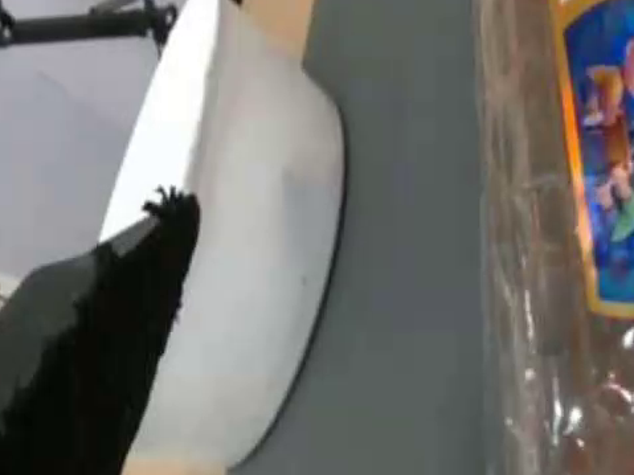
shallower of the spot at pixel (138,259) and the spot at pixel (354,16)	The spot at pixel (138,259)
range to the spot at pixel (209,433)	353 millimeters
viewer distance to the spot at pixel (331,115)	378 millimeters
